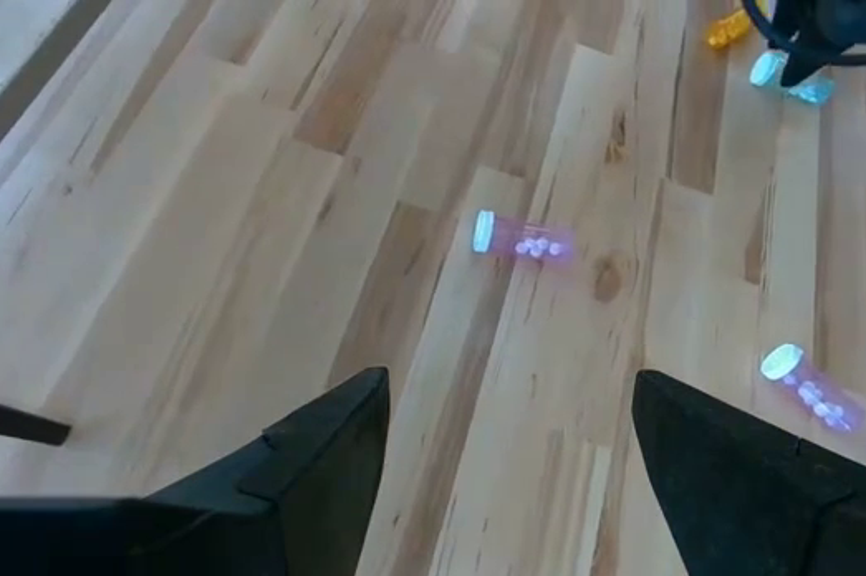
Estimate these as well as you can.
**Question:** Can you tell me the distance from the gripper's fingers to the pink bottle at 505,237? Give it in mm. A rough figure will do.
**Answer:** ~261 mm

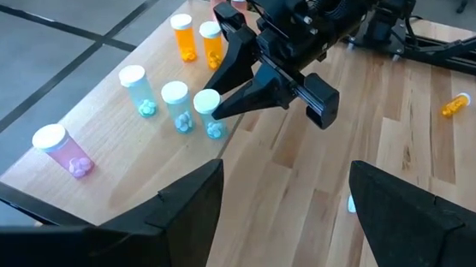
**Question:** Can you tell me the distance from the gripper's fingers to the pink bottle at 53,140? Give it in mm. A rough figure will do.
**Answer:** ~238 mm

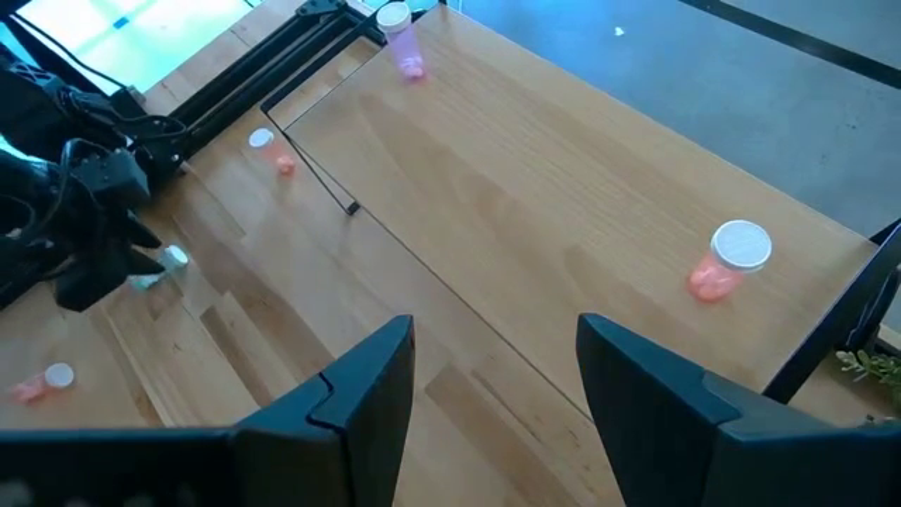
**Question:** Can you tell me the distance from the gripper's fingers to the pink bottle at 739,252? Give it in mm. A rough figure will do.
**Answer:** ~179 mm

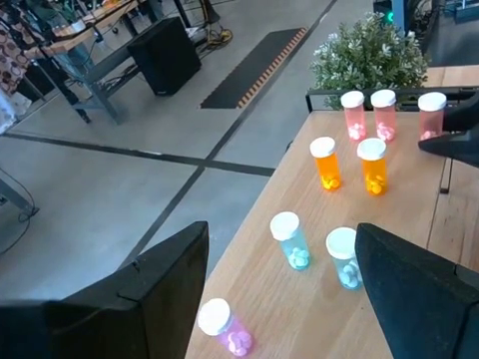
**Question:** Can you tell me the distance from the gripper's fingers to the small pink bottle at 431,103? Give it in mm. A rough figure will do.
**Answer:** ~316 mm

